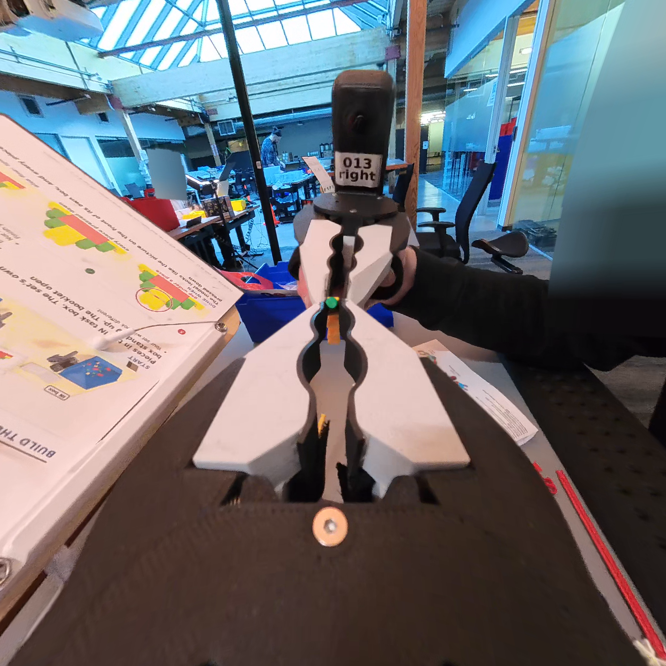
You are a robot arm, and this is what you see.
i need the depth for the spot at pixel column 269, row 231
156.4 cm.
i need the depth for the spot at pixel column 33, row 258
21.5 cm.
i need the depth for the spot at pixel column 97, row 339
20.2 cm.
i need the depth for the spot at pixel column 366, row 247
19.0 cm.
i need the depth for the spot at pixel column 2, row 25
279.3 cm.
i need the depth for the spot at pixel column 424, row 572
4.4 cm.
